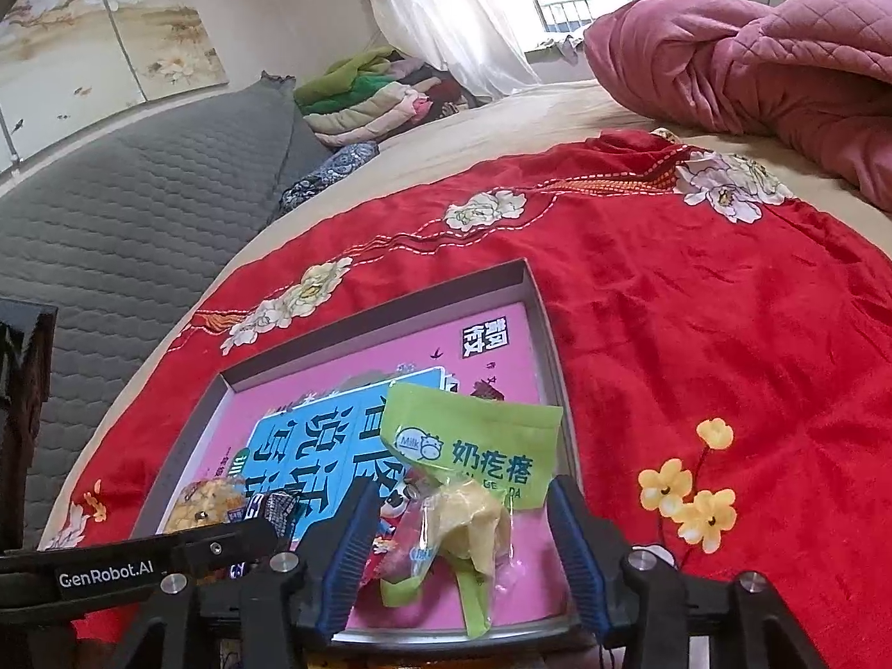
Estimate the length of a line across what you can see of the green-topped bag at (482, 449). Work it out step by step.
Physical size ≈ 7.1 cm
Edge pixels: (380, 434), (555, 461)
Size in the image = √((555 − 380)² + (461 − 434)²) = 177 px
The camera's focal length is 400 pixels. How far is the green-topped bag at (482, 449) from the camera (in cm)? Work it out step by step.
Depth = focal length × physical size / size in the image = 400 × 7.1 / 177 = 16.0 cm
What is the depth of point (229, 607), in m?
0.06
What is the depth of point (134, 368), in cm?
59.7
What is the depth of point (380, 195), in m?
0.68
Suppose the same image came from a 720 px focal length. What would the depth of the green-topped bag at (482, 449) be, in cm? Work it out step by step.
Depth = focal length × physical size / size in the image = 720 × 7.1 / 177 = 28.9 cm
